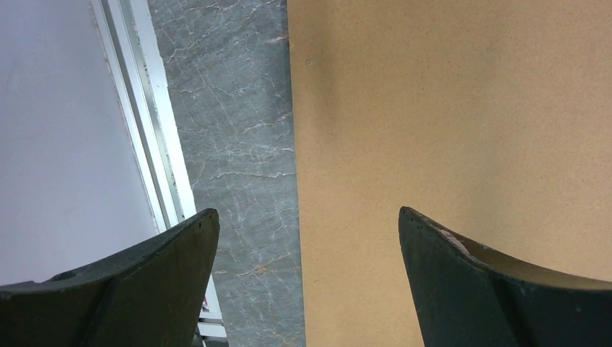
What's the straight-line gap from fingertip to the brown backing board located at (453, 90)?
A) 0.03 m
B) 0.06 m
C) 0.29 m
D) 0.14 m

D)

